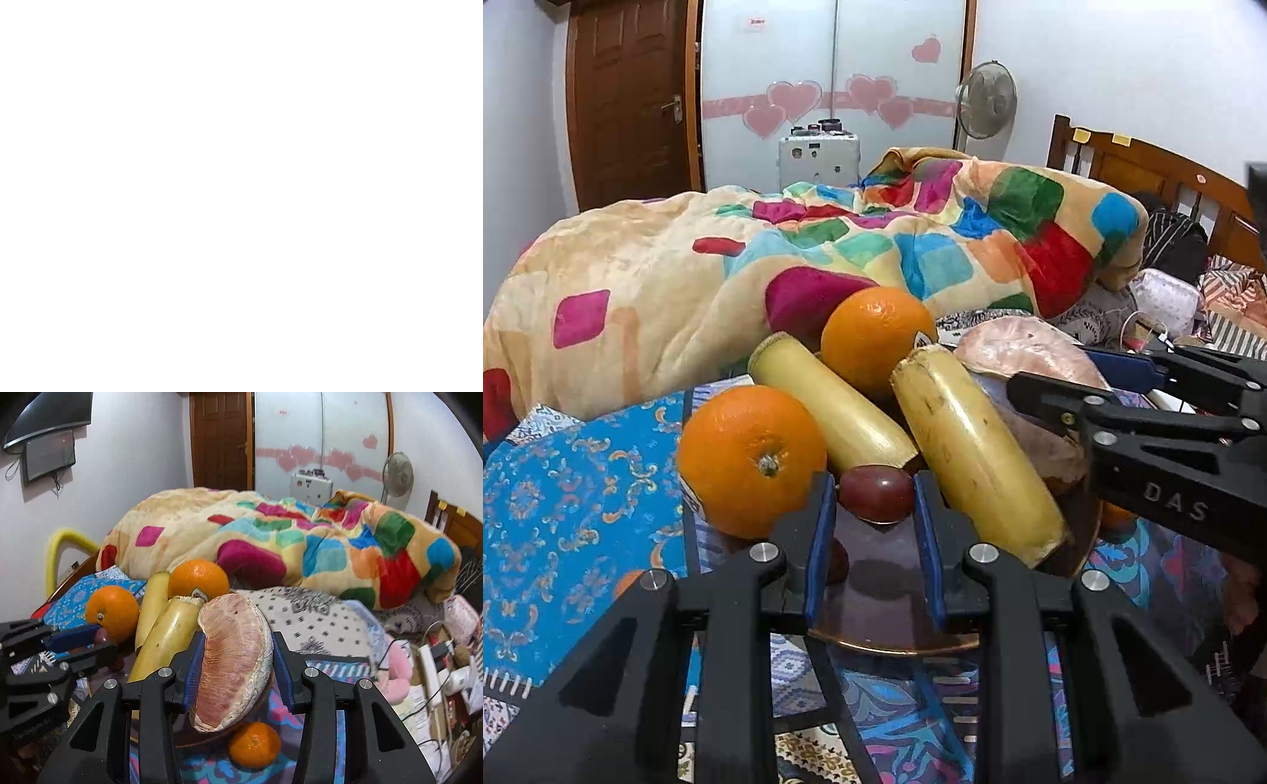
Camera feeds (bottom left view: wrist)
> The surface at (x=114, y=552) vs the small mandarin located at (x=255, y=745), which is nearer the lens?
the small mandarin located at (x=255, y=745)
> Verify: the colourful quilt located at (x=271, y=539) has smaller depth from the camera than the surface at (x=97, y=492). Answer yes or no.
yes
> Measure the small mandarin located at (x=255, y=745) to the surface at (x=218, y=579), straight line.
approx. 0.146 m
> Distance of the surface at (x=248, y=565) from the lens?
approx. 0.377 m
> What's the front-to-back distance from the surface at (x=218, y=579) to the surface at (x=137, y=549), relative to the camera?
approx. 0.314 m
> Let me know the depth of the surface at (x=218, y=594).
approx. 0.180 m
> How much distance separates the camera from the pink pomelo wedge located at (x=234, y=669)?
approx. 0.096 m
